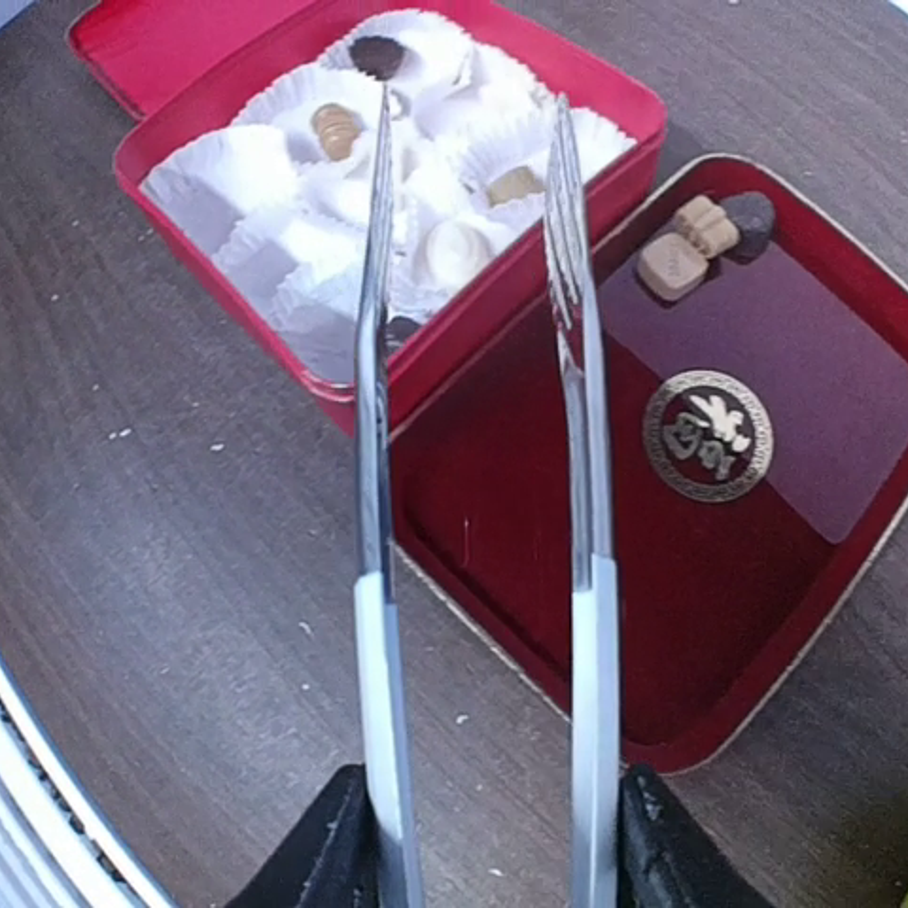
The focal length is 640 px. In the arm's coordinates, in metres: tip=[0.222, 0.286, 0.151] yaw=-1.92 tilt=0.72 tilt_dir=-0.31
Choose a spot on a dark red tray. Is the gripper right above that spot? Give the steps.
Dark red tray: pixel (733, 585)
Going straight down, the gripper lands at: (508, 710)
Error right in the image ≈ 0.088 m
Error up in the image ≈ 0.044 m
Image right, in the arm's axes = (cos(yaw), sin(yaw)) = (cos(-1.92), sin(-1.92)) = (-0.342, -0.940)
Image up, in the arm's axes = (-sin(yaw), cos(yaw)) = (0.940, -0.342)
Move = error right × image right + error up × image up = 0.088 × (-0.342, -0.940) + 0.044 × (0.940, -0.342) = (0.011, -0.098) m
New position = tip + move = (0.222, 0.286) + (0.011, -0.098) = (0.233, 0.188) m
Distance to move = √(0.011² + (-0.098)²) = 0.099 m
Lined up (within 0.02 m)? 0.099 ≥ 0.02, so no
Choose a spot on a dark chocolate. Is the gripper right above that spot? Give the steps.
Dark chocolate: pixel (375, 55)
Going straight down, the gripper lands at: (508, 710)
Error right in the image ≈ -0.062 m
Error up in the image ≈ 0.314 m
Image right, in the arm's axes = (cos(yaw), sin(yaw)) = (cos(-1.92), sin(-1.92)) = (-0.342, -0.940)
Image up, in the arm's axes = (-sin(yaw), cos(yaw)) = (0.940, -0.342)
Move = error right × image right + error up × image up = -0.062 × (-0.342, -0.940) + 0.314 × (0.940, -0.342) = (0.316, -0.049) m
New position = tip + move = (0.222, 0.286) + (0.316, -0.049) = (0.538, 0.237) m
Distance to move = √(0.316² + (-0.049)²) = 0.320 m
Lined up (within 0.02 m)? 0.320 ≥ 0.02, so no
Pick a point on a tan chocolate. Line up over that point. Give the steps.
Tan chocolate: pixel (670, 263)
Going straight down, the gripper lands at: (508, 710)
Error right in the image ≈ 0.074 m
Error up in the image ≈ 0.178 m
Image right, in the arm's axes = (cos(yaw), sin(yaw)) = (cos(-1.92), sin(-1.92)) = (-0.342, -0.940)
Image up, in the arm's axes = (-sin(yaw), cos(yaw)) = (0.940, -0.342)
Move = error right × image right + error up × image up = 0.074 × (-0.342, -0.940) + 0.178 × (0.940, -0.342) = (0.142, -0.130) m
New position = tip + move = (0.222, 0.286) + (0.142, -0.130) = (0.364, 0.156) m
Distance to move = √(0.142² + (-0.130)²) = 0.193 m
Lined up already (within 0.02 m)? 0.193 ≥ 0.02, so no
